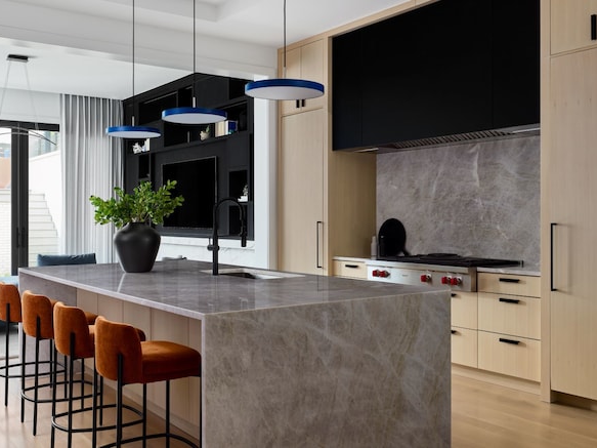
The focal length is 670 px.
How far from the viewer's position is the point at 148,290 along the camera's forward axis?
3185mm

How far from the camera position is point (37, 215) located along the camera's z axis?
9105 mm

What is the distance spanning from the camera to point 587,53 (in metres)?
4.09

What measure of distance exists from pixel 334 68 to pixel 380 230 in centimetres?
155

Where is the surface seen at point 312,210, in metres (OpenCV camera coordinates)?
(0.13, -0.12, 6.24)

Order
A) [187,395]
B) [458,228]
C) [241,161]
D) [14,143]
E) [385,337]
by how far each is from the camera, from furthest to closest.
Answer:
[14,143] > [241,161] > [458,228] > [187,395] > [385,337]

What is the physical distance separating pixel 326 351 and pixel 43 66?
6037 mm

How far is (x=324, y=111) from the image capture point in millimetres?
6141

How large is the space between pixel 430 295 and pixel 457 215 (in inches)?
102

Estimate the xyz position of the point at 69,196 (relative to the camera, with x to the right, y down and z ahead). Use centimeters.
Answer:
(-315, -38, 910)

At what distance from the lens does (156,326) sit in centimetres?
397

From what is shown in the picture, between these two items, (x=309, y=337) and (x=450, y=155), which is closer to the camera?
(x=309, y=337)

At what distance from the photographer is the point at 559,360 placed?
13.9 feet

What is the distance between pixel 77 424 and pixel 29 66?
16.4 ft

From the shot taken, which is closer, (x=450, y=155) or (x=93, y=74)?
(x=450, y=155)

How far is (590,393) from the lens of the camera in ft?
13.4

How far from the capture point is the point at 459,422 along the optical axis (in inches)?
154

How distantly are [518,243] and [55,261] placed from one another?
5.35 metres

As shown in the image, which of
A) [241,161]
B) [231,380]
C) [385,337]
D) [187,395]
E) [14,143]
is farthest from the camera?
[14,143]

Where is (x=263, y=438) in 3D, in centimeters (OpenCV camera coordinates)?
(-14, 83, 259)

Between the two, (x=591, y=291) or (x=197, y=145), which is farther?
(x=197, y=145)

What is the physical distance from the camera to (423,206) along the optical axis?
19.4 ft

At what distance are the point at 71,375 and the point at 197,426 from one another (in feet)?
2.33
